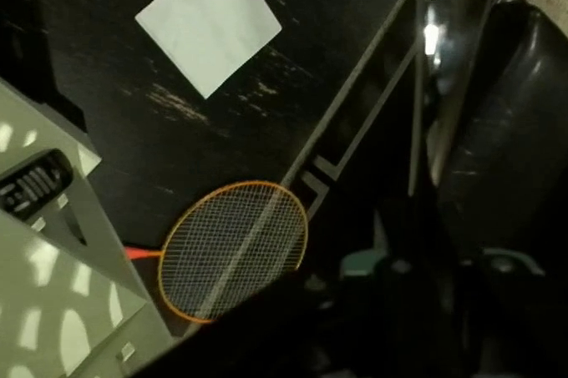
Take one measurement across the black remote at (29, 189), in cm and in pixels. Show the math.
Physical span: about 5.8 cm
Edges: (17, 167), (41, 208)
Span in pixels = sqrt((41 - 17)^2 + (208 - 167)^2) = 48 px
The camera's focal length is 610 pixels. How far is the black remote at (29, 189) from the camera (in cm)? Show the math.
Depth = focal length * physical span / span in pixels = 610 * 5.8 / 48 = 73.7 cm
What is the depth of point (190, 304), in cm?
110.2
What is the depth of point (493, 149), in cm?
137.8
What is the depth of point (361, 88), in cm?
109.6
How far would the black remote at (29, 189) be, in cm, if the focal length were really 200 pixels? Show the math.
Depth = focal length * physical span / span in pixels = 200 * 5.8 / 48 = 24.2 cm
